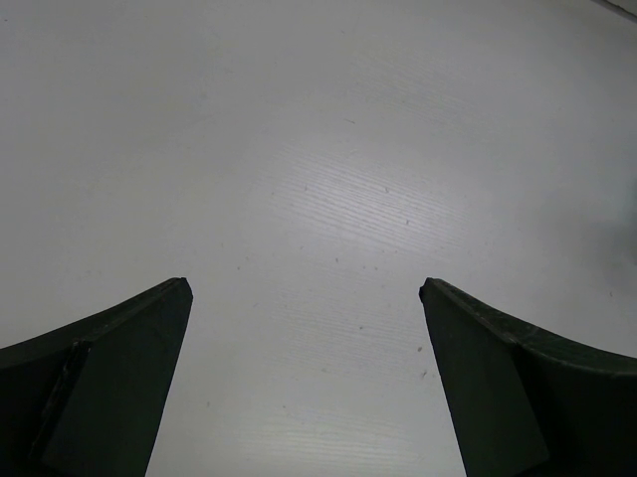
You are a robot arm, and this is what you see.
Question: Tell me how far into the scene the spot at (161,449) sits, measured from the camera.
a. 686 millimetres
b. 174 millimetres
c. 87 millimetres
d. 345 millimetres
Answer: d.

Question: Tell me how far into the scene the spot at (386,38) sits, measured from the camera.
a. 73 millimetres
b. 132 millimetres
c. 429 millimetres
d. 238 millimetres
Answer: c.

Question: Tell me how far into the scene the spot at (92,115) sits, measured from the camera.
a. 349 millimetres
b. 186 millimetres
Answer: a.

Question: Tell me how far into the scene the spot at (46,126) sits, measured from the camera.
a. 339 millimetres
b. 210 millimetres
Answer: a.

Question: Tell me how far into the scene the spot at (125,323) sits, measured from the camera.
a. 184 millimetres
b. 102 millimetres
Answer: b.

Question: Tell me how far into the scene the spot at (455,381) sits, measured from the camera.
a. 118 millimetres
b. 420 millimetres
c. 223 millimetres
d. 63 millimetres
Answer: a.

